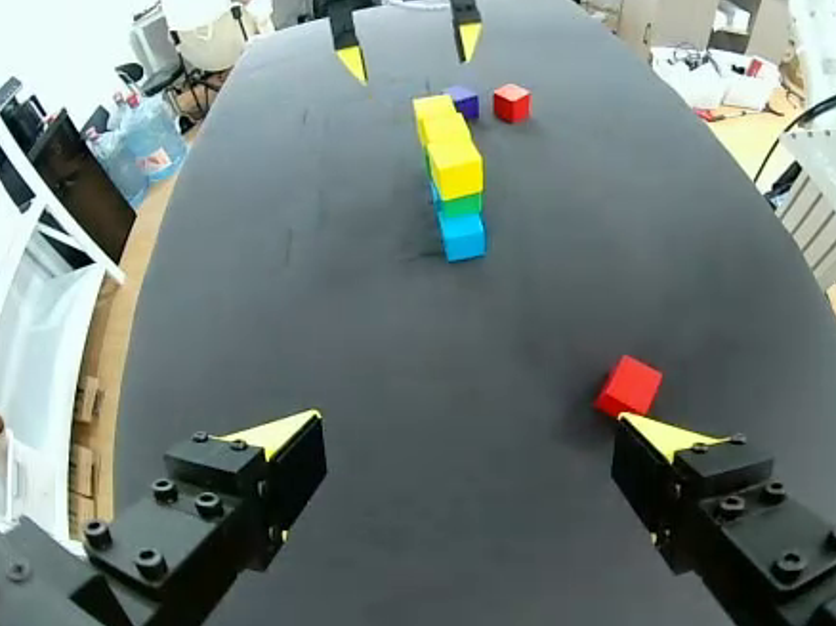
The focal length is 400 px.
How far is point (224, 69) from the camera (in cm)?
166.6
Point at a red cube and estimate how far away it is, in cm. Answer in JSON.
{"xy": [628, 392], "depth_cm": 22.7}
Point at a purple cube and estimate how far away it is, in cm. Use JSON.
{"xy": [472, 96], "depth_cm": 41.0}
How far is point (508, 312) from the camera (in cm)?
29.6
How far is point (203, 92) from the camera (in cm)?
194.7
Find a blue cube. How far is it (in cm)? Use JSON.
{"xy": [462, 233], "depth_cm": 30.1}
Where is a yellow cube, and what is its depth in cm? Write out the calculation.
Location: (455, 159)
Edges: (452, 143), (462, 195)
Apparent size = √((462 − 452)² + (195 − 143)²) = 53 px
Real size ≈ 3.7 cm
Depth = focal length × real size ÷ apparent size = 400 × 3.7 ÷ 53 = 27.9 cm
